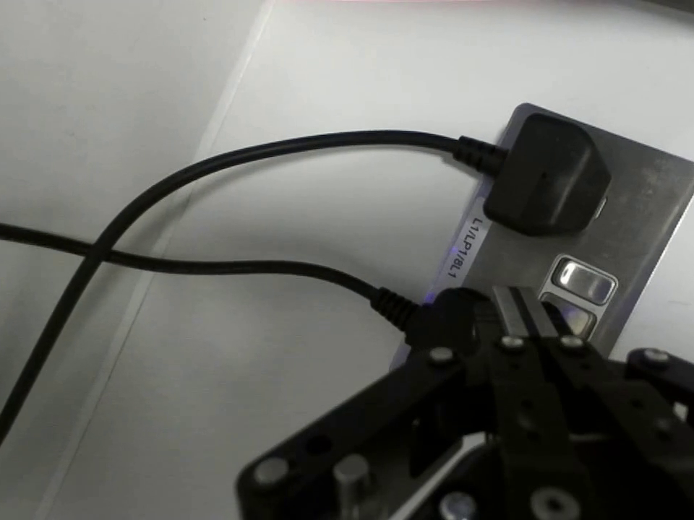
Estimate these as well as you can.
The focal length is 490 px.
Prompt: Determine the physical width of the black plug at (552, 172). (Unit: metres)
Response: approx. 0.043 metres

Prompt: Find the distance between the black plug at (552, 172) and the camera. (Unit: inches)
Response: approx. 7.9 inches

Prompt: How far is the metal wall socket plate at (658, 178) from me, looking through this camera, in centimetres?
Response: approx. 21.0 centimetres

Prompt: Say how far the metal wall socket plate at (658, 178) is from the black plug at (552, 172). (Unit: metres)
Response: approx. 0.049 metres

